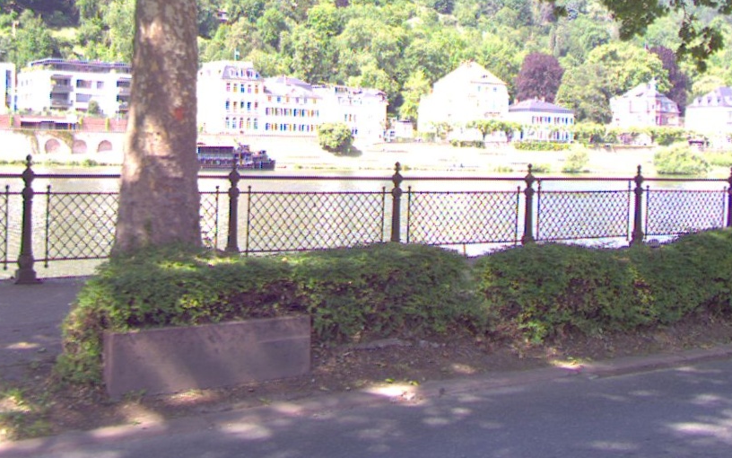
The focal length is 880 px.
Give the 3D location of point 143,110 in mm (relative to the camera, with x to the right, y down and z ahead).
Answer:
(-1626, -829, 6243)

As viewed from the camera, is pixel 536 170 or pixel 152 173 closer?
pixel 152 173

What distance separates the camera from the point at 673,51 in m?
18.0

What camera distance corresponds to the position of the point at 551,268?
781cm

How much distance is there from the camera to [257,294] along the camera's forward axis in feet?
20.3

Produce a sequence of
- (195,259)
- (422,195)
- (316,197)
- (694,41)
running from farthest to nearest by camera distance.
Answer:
(694,41), (422,195), (316,197), (195,259)

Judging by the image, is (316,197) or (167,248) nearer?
(167,248)

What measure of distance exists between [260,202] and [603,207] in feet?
21.3

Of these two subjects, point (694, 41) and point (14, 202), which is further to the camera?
point (694, 41)

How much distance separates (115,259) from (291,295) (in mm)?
1302

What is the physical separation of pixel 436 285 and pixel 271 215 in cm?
406

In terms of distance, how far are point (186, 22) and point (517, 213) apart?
7.98m

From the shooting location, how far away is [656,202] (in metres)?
15.5

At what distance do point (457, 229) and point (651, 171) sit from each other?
4.27 meters

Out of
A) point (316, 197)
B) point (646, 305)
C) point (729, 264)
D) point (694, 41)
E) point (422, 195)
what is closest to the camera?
point (646, 305)

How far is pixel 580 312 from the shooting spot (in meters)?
8.18

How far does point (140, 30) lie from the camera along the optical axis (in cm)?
621

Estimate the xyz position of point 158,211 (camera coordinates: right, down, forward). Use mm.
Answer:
(-1529, -116, 6359)

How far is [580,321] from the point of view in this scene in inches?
323

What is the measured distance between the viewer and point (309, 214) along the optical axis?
36.9ft

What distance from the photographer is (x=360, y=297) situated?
6644mm

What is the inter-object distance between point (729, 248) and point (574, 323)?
2260 mm

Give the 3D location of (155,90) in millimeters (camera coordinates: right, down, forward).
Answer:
(-1538, -970, 6259)
